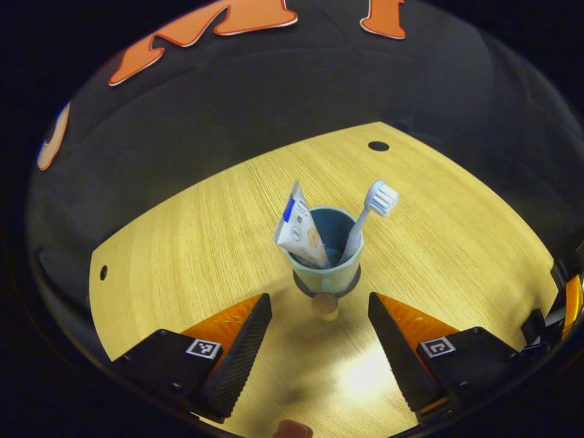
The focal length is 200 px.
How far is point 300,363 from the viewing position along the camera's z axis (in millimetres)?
193

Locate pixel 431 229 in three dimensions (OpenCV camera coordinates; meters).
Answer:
(0.246, 0.019, 0.283)

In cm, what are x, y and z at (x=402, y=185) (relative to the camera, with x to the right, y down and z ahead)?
(23.0, -8.3, 35.7)

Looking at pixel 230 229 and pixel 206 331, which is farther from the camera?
pixel 230 229

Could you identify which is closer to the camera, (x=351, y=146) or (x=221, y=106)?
(x=221, y=106)

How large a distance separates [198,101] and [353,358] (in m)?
0.562

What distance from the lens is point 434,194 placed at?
1.070 feet

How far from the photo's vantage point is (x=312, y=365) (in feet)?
0.615

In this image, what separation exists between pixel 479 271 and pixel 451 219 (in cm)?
13.0

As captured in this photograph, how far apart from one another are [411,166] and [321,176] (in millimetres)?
226

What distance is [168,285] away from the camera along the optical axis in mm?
310

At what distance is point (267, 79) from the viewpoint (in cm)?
31.2

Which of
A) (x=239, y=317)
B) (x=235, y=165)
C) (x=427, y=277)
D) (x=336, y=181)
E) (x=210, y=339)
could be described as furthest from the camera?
(x=235, y=165)

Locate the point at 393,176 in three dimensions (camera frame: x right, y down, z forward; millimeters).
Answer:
(220, -108, 375)

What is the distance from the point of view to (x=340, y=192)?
1.189 ft

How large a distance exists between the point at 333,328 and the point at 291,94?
0.518m

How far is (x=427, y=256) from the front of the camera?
254mm

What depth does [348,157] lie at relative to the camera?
0.428 metres

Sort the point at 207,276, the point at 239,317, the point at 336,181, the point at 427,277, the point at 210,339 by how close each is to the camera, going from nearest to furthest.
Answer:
the point at 210,339 → the point at 239,317 → the point at 427,277 → the point at 207,276 → the point at 336,181

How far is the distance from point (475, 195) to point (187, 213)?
68.1 centimetres

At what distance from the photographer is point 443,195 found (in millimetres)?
320

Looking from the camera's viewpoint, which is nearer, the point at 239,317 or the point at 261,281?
the point at 239,317

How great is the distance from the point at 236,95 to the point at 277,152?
8.11 inches
